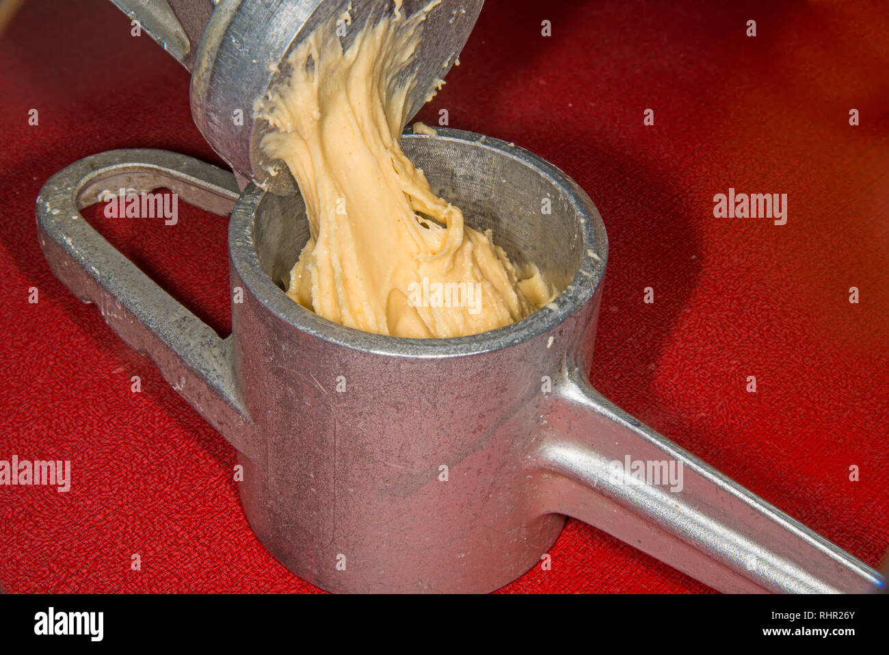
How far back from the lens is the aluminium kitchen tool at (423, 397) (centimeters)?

From the lens, the aluminium kitchen tool at (423, 397) is about 37.1 centimeters away.

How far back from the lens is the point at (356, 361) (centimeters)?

From the lens, the point at (356, 361) is about 36.8 centimeters away.

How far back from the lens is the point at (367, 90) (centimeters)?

From the lens, the point at (367, 90) is about 39.8 centimeters away.

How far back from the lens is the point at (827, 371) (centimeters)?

From the lens, the point at (827, 371) is about 47.2 centimeters away.

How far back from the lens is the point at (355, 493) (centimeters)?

From the lens, the point at (355, 493) is about 38.8 centimeters away.

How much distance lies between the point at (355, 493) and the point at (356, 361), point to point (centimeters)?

The direct distance between the point at (355, 493) and the point at (356, 361) works out to 3.6 centimeters.

